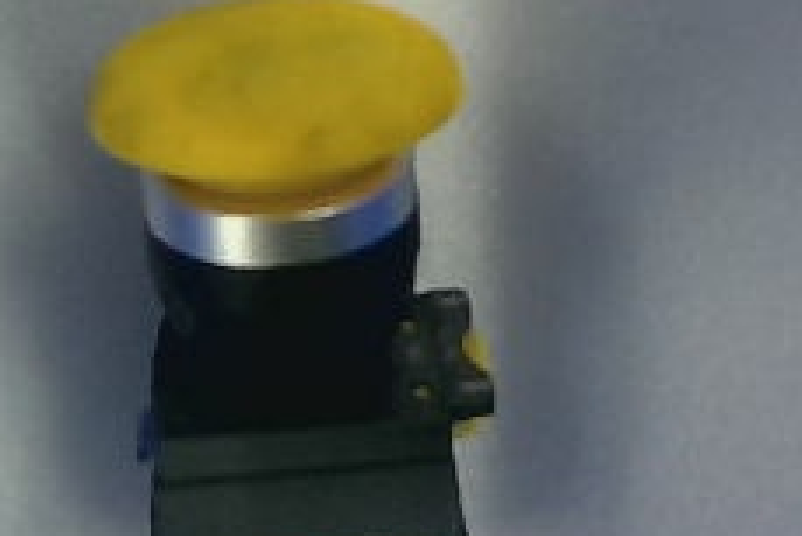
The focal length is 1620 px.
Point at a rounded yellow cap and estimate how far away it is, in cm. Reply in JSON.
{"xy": [271, 92], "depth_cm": 16.7}
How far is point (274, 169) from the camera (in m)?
0.161
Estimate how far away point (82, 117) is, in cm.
20.0
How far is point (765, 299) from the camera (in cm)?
20.6
